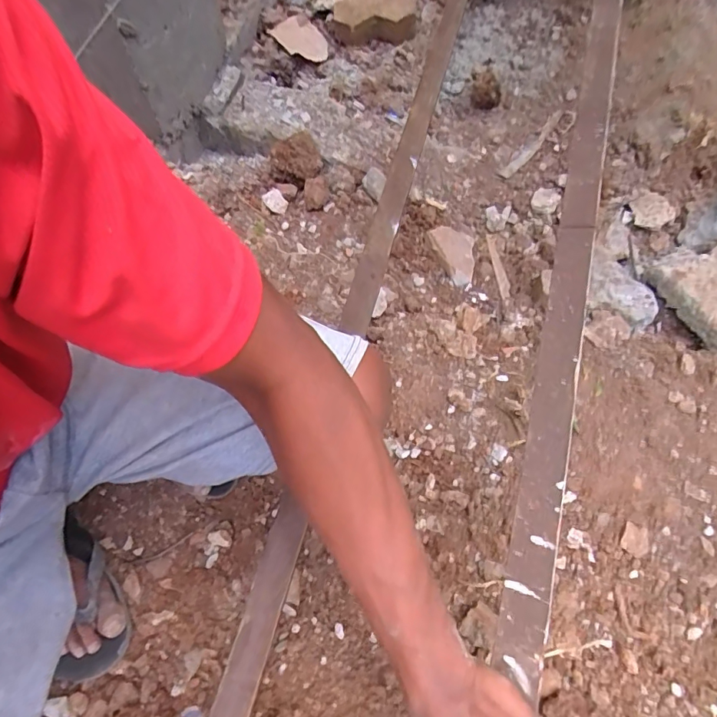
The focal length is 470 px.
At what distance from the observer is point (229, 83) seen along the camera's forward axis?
1.027m

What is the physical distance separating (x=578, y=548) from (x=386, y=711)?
0.891 ft

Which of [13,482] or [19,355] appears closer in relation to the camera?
[19,355]

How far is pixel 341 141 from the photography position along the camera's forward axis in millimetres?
1022

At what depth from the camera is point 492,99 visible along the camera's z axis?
41.91 inches

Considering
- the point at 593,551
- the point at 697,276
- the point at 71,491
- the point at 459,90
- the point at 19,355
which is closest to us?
the point at 19,355

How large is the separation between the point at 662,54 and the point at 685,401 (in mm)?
816

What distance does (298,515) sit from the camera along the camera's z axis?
19.86 inches

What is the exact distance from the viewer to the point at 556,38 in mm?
1067

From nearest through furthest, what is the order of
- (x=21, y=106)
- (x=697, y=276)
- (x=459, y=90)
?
(x=21, y=106) → (x=697, y=276) → (x=459, y=90)

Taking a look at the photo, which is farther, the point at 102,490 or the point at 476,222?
the point at 476,222

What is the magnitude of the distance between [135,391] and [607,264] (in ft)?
2.601

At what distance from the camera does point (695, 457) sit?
623mm

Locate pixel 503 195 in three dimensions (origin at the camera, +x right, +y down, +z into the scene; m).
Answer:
(0.304, -0.341, 0.987)

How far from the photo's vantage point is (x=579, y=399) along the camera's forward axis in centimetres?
66.4

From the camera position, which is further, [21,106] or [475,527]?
[475,527]

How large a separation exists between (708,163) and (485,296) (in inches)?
22.29

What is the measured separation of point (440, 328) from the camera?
2.611ft

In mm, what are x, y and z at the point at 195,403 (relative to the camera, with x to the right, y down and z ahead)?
(-136, 37, 394)

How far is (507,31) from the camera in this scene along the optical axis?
1.230 m

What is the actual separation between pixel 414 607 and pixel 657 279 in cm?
74.8

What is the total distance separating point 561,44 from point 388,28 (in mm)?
402

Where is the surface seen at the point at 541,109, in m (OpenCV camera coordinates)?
(0.410, -0.558, 1.058)
